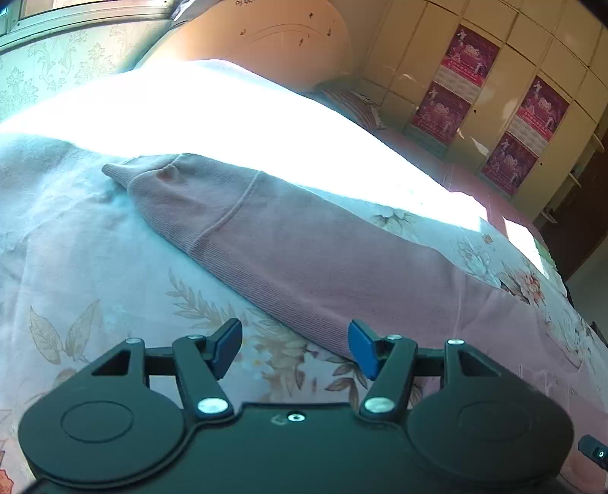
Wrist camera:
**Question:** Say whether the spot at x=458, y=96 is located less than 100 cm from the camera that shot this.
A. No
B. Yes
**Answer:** A.

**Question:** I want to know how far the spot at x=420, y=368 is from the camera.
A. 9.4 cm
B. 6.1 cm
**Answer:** A.

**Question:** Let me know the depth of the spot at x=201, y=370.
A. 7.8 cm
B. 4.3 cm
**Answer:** A.

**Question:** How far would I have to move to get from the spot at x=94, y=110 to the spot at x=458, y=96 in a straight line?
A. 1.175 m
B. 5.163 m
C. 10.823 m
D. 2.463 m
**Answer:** D.

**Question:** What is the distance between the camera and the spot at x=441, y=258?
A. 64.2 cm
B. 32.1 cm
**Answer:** B.

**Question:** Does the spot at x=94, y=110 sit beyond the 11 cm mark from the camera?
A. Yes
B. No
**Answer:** A.

